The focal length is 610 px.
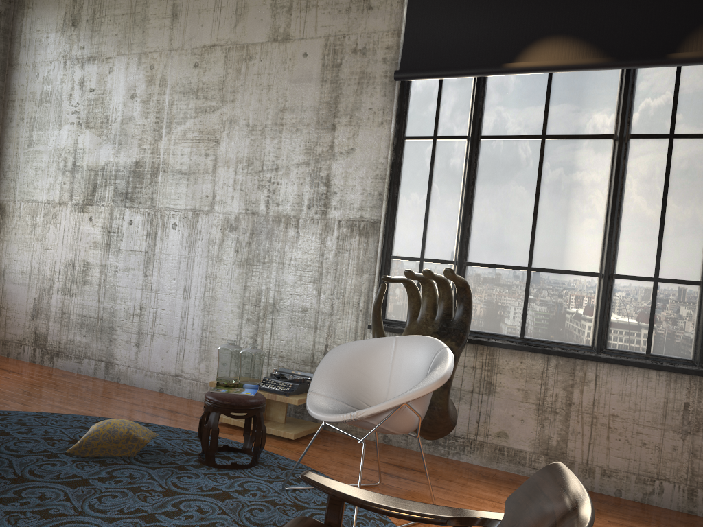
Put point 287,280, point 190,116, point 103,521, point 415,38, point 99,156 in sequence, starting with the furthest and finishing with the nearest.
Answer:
point 99,156
point 190,116
point 287,280
point 415,38
point 103,521

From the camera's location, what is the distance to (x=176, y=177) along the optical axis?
621 centimetres

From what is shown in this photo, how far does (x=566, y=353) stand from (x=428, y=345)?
1.33 m

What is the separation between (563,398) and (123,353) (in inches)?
174

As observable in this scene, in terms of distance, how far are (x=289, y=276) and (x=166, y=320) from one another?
1.51 m

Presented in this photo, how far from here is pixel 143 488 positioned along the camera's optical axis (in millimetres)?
3512

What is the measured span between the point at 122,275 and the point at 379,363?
146 inches

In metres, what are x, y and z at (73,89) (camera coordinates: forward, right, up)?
(6.92, -3.17, 2.20)

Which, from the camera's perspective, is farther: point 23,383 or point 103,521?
point 23,383

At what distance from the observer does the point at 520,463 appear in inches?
182

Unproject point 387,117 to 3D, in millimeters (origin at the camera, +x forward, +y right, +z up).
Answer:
(5223, 309, 1421)

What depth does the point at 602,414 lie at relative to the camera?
439 cm

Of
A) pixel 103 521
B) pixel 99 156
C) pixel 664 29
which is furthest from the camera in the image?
pixel 99 156

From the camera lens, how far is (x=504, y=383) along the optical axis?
4698mm

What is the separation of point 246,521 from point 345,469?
1.21 m

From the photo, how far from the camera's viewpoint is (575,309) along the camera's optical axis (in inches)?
181

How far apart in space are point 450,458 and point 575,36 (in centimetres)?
338

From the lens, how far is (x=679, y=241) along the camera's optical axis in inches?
170

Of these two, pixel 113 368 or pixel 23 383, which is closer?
pixel 23 383

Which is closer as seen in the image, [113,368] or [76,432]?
[76,432]

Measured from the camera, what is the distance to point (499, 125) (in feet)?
16.1

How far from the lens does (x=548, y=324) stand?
4.68 m

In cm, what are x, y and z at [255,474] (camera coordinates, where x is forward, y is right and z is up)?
(397, -62, -125)
